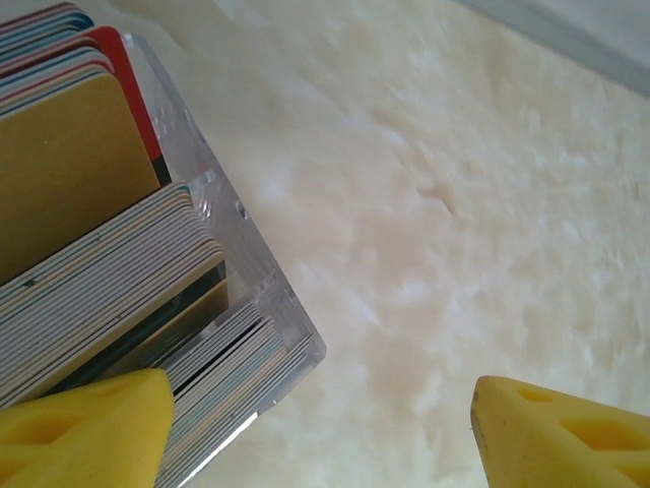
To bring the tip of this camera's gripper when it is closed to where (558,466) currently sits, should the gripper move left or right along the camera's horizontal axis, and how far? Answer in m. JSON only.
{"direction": "right", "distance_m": 0.037}

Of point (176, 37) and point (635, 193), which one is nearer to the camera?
point (176, 37)

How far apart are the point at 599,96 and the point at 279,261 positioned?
0.289 metres

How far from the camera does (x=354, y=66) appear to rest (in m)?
0.188

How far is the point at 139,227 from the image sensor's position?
85 millimetres

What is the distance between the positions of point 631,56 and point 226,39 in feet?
1.118

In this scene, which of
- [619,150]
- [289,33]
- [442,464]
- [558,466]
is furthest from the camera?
[619,150]

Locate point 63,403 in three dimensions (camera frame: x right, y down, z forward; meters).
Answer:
(-0.047, 0.029, 0.073)

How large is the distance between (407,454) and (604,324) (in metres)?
0.204

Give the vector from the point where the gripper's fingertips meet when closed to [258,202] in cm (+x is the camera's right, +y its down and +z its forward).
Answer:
(-2.5, -5.3, 7.1)

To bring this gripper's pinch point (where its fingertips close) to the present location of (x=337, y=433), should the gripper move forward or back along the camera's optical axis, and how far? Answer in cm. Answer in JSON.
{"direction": "forward", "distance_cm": 9.0}

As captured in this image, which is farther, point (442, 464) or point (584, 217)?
point (584, 217)

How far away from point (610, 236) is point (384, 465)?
0.825ft

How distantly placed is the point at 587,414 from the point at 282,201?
127 millimetres

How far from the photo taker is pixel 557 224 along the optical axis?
27.0cm

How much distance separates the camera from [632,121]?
32.4 cm

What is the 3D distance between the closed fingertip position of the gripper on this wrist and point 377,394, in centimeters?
11.1

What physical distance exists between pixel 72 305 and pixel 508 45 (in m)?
0.273

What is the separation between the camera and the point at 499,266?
0.240 m

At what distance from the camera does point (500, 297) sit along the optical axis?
24.0 cm

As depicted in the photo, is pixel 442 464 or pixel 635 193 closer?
pixel 442 464

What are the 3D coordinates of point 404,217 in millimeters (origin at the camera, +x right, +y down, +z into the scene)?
(44, -15, 203)

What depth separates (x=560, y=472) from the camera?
62 mm

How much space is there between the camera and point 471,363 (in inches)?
8.96

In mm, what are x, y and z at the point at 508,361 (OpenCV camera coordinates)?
(117, 70, 244)

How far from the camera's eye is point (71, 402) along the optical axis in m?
0.074

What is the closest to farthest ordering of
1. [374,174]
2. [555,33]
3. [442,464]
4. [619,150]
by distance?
[374,174]
[442,464]
[555,33]
[619,150]
